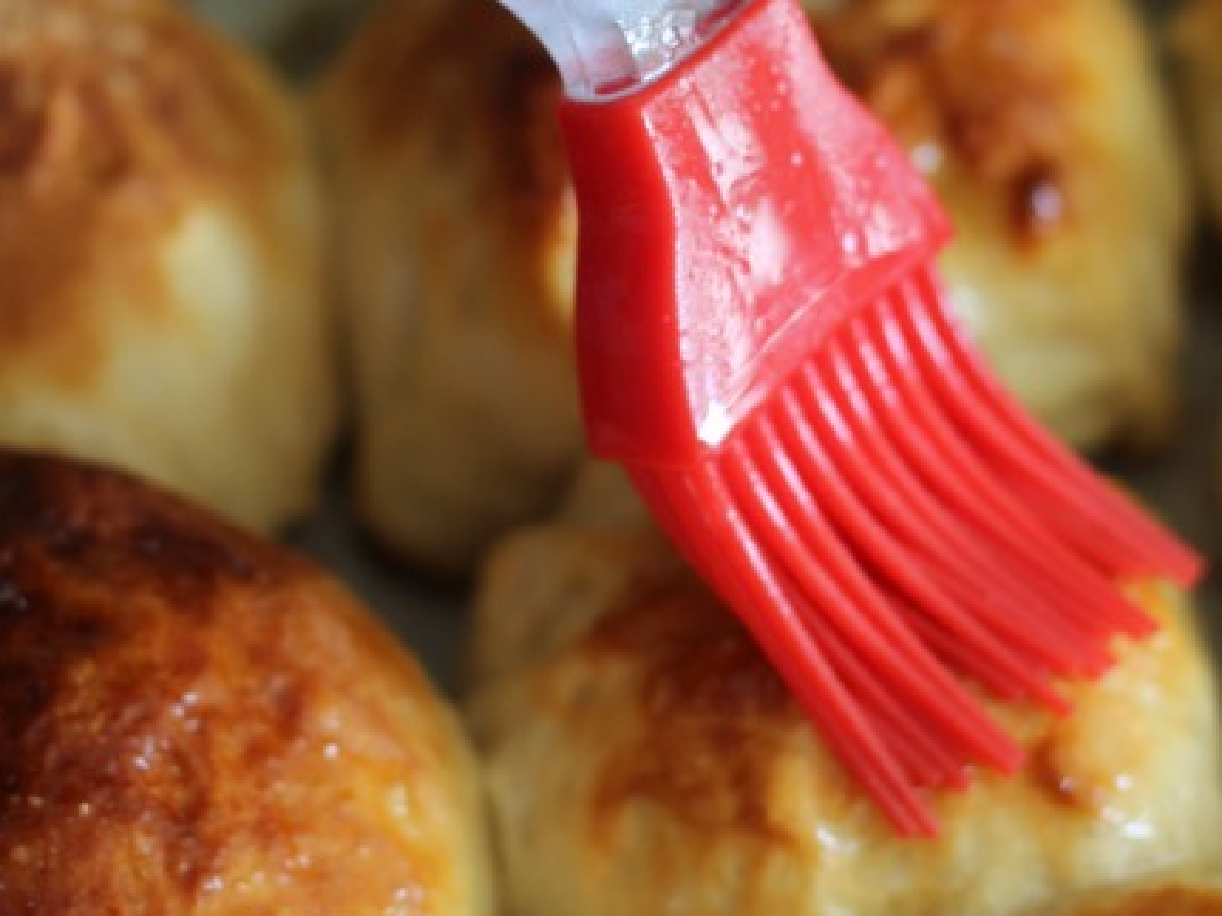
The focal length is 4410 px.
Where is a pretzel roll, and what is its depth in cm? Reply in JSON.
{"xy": [897, 29], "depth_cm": 44.2}
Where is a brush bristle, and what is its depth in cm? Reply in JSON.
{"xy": [911, 545], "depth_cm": 37.9}
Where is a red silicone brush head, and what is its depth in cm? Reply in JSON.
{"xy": [834, 412], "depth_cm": 37.6}
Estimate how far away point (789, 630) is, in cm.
37.5
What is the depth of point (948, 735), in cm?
37.9
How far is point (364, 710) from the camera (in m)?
0.39
